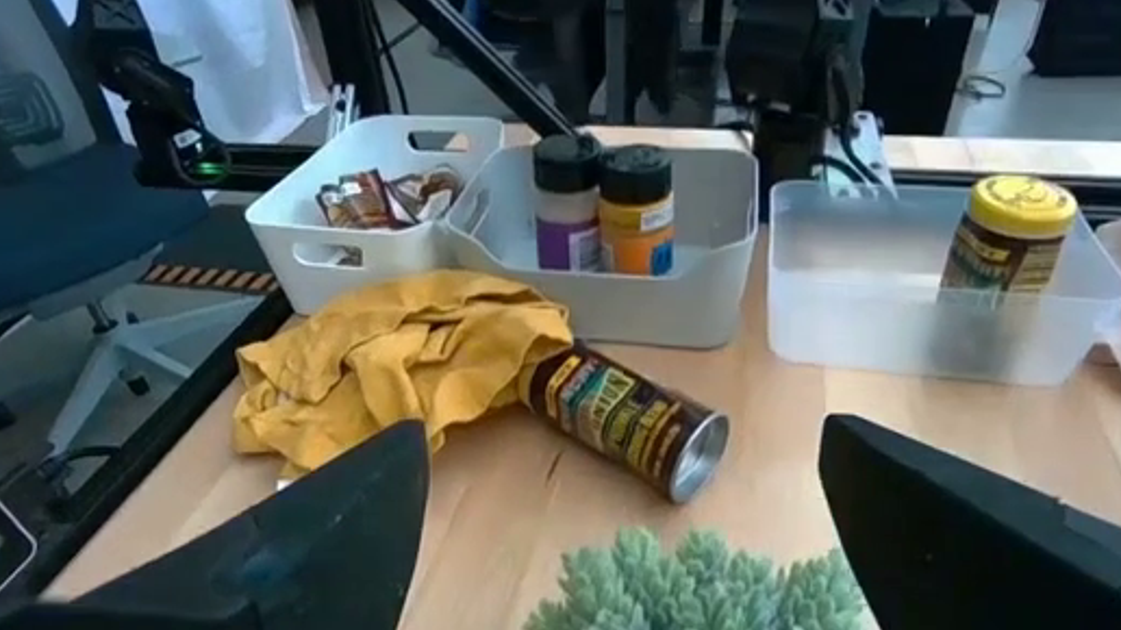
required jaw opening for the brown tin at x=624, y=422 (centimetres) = 4.5
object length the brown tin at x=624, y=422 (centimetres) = 11.0
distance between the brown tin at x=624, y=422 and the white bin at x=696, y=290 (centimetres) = 11.3
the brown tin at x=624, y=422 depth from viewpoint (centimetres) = 35.8
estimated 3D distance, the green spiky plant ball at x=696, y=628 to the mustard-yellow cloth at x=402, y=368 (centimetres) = 24.7
